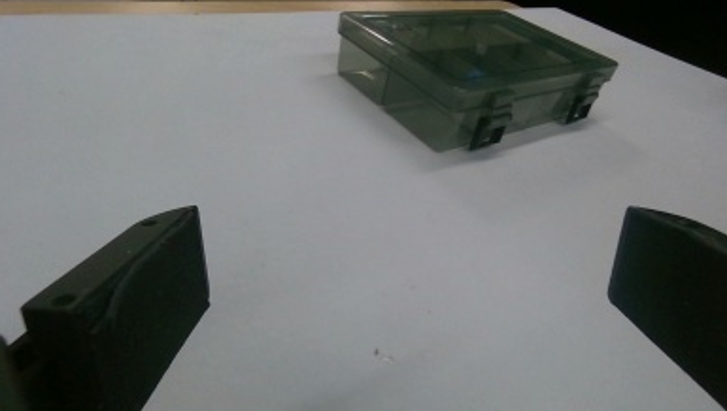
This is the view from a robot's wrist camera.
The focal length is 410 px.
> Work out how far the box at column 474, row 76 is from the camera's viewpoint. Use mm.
264
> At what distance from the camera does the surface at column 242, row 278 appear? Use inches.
6.7
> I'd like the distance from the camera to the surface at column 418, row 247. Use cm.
20.2
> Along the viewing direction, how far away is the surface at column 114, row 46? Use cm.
30.5
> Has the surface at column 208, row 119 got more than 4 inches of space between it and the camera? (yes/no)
Yes.
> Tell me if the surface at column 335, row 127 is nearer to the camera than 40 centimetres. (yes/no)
Yes.
